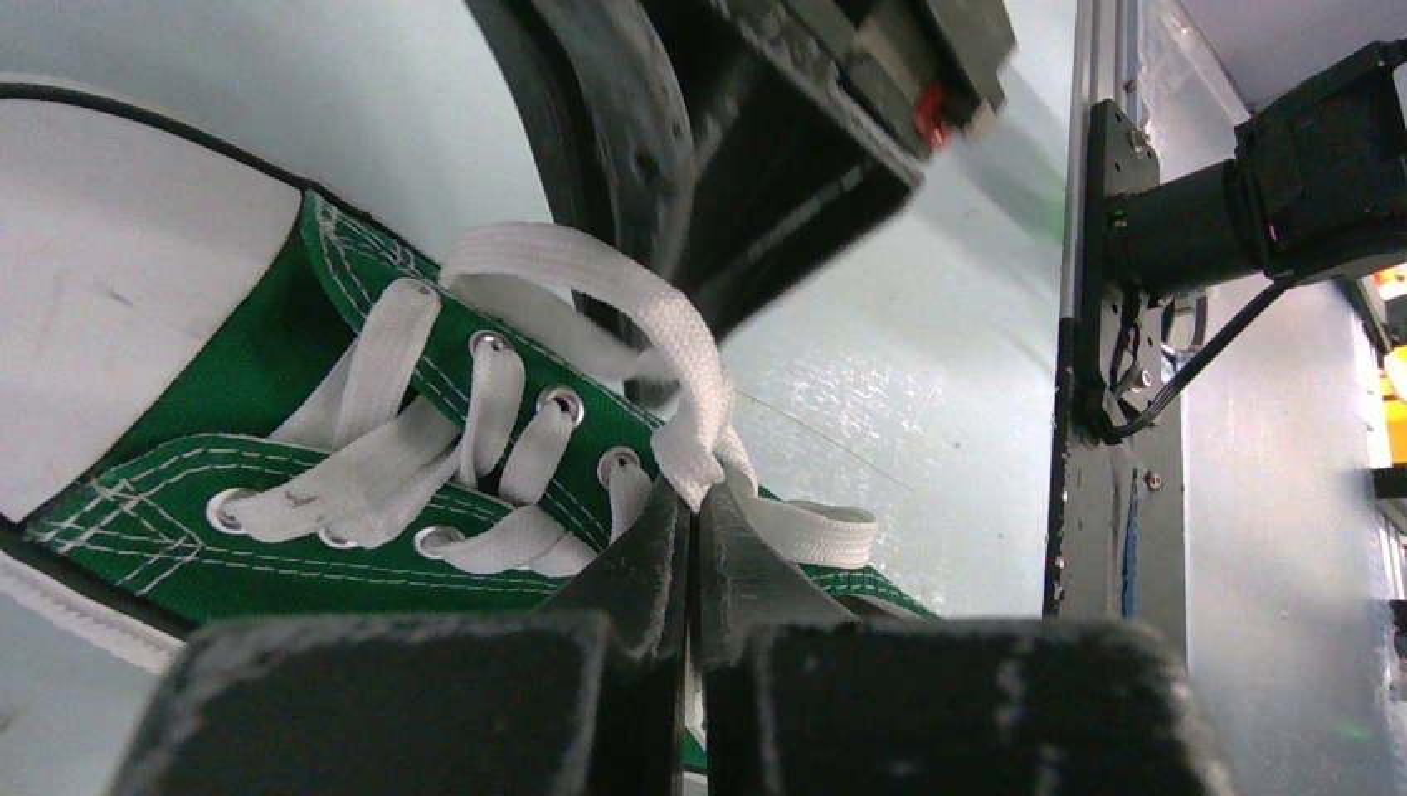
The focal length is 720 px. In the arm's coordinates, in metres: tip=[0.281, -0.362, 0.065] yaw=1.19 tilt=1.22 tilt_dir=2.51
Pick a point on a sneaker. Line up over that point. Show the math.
Sneaker: at (314, 435)
Spot straight below the gripper: (577, 508)
Gap right in the image ≈ -0.070 m
Gap up in the image ≈ 0.005 m
Image right, in the arm's axes = (cos(yaw), sin(yaw)) = (cos(1.19), sin(1.19)) = (0.372, 0.928)
Image up, in the arm's axes = (-sin(yaw), cos(yaw)) = (-0.928, 0.372)
Move = gap right × image right + gap up × image up = -0.070 × (0.372, 0.928) + 0.005 × (-0.928, 0.372) = (-0.031, -0.063) m
New position = tip + move = (0.281, -0.362) + (-0.031, -0.063) = (0.250, -0.425) m
Length of the move = √((-0.031)² + (-0.063)²) = 0.070 m
Already lined up (within 0.02 m)? 0.070 ≥ 0.02, so no
